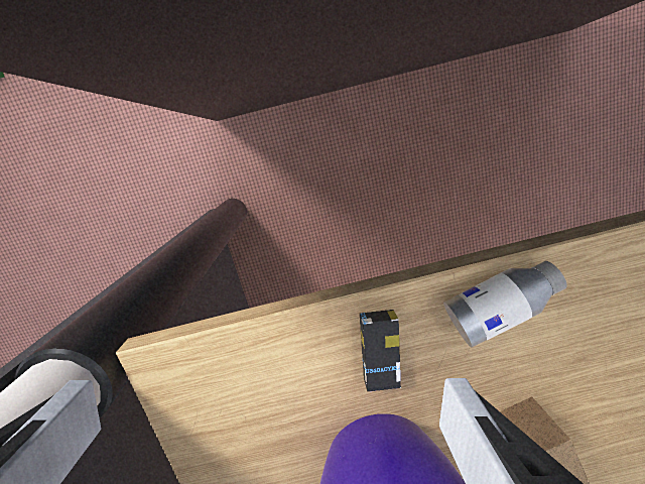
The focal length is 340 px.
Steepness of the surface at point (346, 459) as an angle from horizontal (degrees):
78°
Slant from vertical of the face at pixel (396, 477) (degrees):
5°
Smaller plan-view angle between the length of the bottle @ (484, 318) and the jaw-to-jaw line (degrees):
30°
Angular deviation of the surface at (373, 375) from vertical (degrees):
90°
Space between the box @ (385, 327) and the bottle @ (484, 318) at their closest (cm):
5 cm
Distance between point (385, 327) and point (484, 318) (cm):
9 cm
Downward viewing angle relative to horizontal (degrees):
73°
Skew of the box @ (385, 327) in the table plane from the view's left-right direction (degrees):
85°
